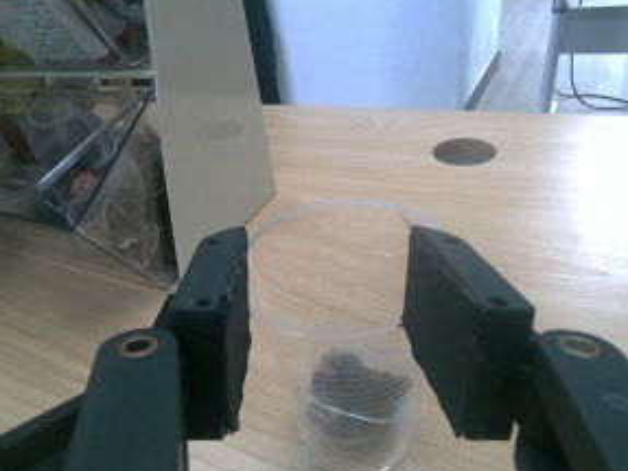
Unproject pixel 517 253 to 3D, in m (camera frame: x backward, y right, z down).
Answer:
(-0.290, 0.121, 0.010)

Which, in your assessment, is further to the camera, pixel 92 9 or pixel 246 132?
pixel 246 132

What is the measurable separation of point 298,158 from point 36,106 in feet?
0.704

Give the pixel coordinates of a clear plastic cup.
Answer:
(335, 338)

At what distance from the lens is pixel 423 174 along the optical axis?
37.9 cm

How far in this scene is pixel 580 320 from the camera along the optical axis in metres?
0.242

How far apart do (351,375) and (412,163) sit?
0.273 m

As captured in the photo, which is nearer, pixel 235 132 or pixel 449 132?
pixel 235 132

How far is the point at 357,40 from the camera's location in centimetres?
175.5

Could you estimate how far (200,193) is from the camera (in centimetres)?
29.4

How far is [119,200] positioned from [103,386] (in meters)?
0.205

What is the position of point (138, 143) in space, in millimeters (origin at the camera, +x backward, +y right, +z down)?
(-249, -94, -49)

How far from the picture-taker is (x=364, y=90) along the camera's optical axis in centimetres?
186.3

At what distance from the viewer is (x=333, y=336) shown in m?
0.137

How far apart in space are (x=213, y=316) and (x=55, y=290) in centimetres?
28.9

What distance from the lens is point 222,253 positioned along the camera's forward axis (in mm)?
93

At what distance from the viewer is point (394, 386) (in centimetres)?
15.9

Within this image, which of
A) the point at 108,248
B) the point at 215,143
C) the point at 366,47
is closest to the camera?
the point at 108,248
